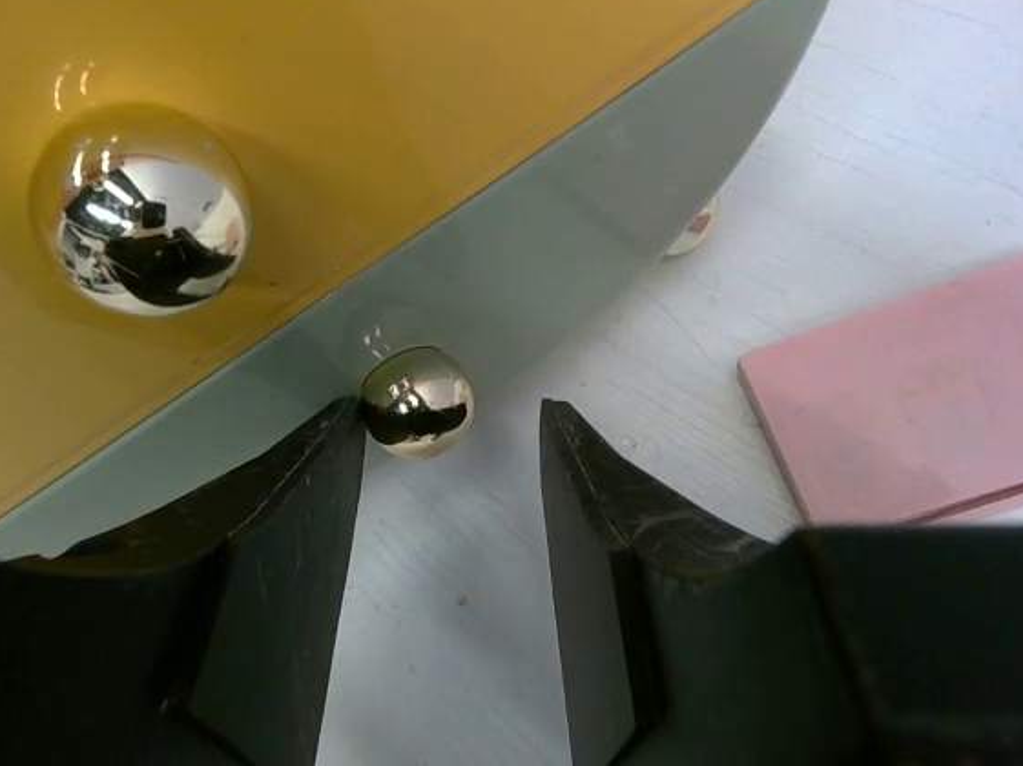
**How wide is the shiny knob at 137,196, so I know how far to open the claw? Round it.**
Roughly 1 inch

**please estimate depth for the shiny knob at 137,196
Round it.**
Roughly 3 inches

